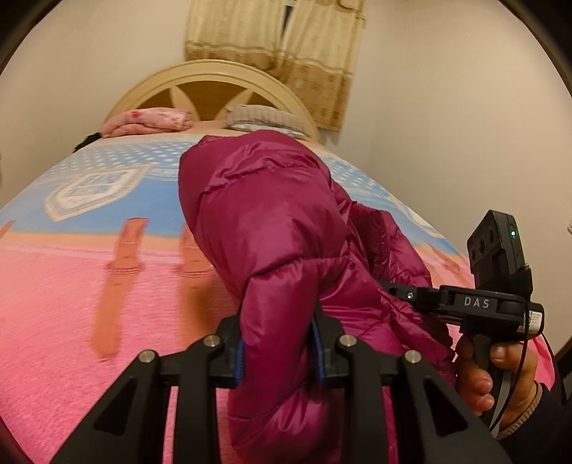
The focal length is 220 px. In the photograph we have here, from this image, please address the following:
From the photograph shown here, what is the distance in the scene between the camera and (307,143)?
1348mm

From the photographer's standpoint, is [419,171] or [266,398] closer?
[266,398]

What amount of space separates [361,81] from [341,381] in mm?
2262

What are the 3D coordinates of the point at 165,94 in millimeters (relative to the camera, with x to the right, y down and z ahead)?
(-894, -1159, 1235)

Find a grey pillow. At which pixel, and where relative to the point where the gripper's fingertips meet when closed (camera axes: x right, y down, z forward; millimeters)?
(265, 116), offset (-100, -920, 1219)

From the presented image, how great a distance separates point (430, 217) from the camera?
1304 mm

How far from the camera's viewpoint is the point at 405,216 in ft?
2.200

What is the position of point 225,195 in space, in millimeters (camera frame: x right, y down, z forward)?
(-29, -25, 111)

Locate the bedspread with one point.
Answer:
(90, 286)

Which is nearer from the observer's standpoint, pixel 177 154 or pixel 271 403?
pixel 271 403

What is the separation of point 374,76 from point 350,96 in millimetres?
375

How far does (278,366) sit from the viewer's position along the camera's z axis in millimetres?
83

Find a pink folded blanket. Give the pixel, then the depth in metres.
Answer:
[147, 122], 0.949 metres

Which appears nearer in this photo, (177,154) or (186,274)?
(186,274)

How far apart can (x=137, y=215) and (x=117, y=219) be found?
0.146 feet

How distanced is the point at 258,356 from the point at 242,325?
15 millimetres

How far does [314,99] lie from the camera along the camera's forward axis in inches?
61.41

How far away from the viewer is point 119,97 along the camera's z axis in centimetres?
110.8

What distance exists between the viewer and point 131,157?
62.6 cm

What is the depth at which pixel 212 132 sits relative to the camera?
1.156 meters
